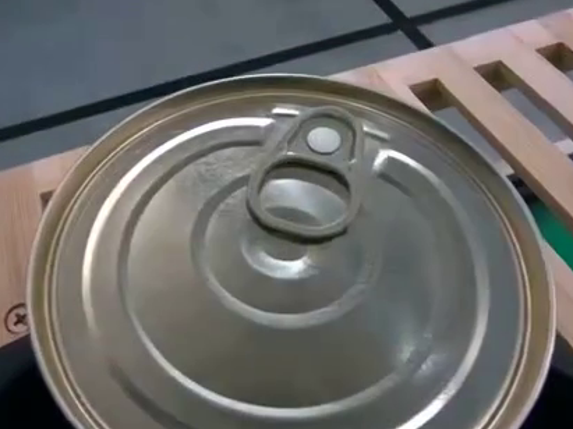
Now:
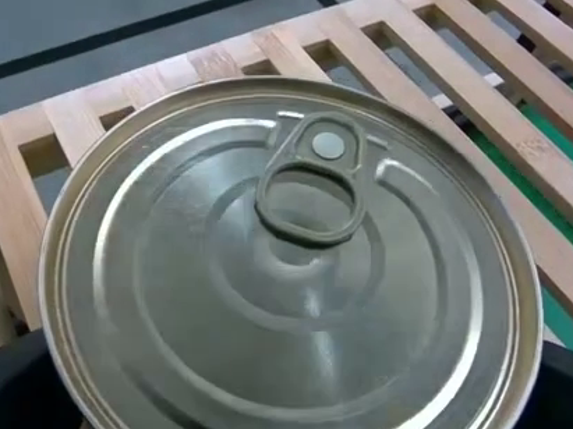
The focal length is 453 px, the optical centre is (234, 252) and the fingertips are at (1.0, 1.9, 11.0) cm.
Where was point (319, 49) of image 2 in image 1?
[427, 89]
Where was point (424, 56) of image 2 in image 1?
[546, 97]
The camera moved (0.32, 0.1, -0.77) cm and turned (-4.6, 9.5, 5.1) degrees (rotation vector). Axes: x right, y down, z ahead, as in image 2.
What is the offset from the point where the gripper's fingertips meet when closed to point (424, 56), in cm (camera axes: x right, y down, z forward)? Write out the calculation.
Match in image 1: (546, 97)
Lens distortion: small, but there's too little parallax to triangulate reliably
Depth ≈ 17.6 cm
Right of the camera = (x - centre x) × depth / focal length = (424 - 234) × 17.6 / 453 = 7.4 cm
Down from the camera = (y - centre y) × depth / focal length = (56 - 252) × 17.6 / 453 = -7.6 cm
From the fingertips = (right, down, depth) - fingertips = (7.4, -7.6, 17.6) - (1.0, 1.9, 11.0) = (6.4, -9.5, 6.6) cm
Between the fingers? no
